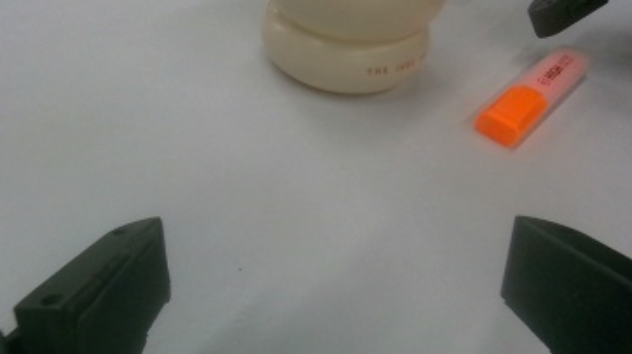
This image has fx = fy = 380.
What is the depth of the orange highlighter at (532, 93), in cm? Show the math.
Physical size ~ 2.6 cm
Opposite edges: (518, 79), (549, 110)
Apparent size = sqrt((549 - 518)**2 + (110 - 79)**2) = 44 px
Depth = focal length * physical size / apparent size = 380 * 2.6 / 44 = 22.5 cm
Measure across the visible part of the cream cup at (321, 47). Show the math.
Physical size ~ 9.3 cm
Opposite edges: (264, 47), (426, 47)
Apparent size = 426 - 264 = 162 px
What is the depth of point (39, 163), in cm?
17.2
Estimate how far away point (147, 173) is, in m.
0.174
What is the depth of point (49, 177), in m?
0.168
